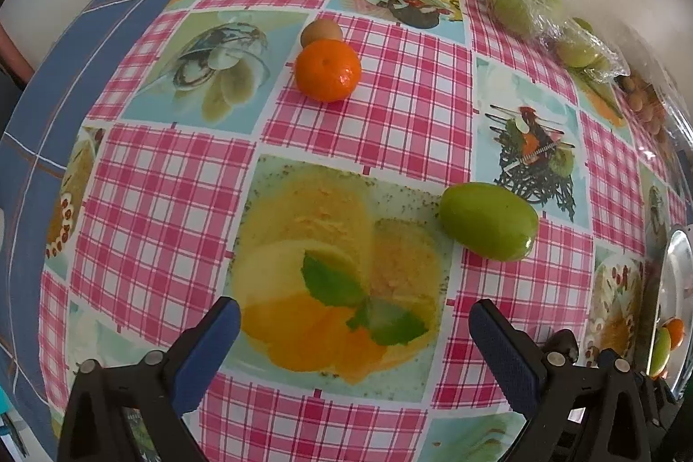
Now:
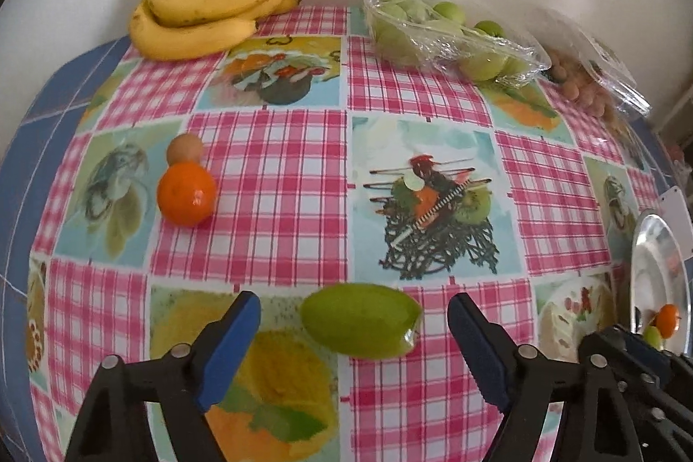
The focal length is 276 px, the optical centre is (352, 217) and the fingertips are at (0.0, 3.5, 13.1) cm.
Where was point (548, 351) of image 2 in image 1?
[596, 309]
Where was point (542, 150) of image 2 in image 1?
[610, 140]
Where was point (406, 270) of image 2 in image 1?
[513, 193]
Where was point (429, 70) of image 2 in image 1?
[532, 43]
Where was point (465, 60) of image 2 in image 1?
[566, 45]
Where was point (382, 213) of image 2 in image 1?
[498, 141]
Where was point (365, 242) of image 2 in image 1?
[484, 160]
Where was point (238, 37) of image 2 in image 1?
out of view
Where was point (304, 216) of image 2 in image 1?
[437, 122]
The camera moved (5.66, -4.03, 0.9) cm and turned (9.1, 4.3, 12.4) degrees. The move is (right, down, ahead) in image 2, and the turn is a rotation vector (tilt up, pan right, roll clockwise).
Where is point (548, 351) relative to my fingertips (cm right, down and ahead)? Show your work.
Match in image 1: (596, 309)
Lens distortion: too large to triangulate
Estimated depth ≈ 13.7 cm
Right of the camera ≈ 13.5 cm
Down from the camera ≈ 9.2 cm
From the fingertips = (right, down, depth) − fingertips = (13.5, 9.2, 13.7) − (0.0, 3.5, 13.1) = (13.5, 5.7, 0.6) cm
Would closing now pinch that exact spot? no
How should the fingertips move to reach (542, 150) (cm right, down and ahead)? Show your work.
Match in image 1: (610, 140)
Lens distortion: too large to triangulate
Estimated depth ≈ 20.2 cm
Right of the camera ≈ 17.3 cm
Down from the camera ≈ -6.1 cm
From the fingertips = (right, down, depth) − fingertips = (17.3, -6.1, 20.2) − (0.0, 3.5, 13.1) = (17.3, -9.6, 7.1) cm
Would closing now pinch that exact spot? no
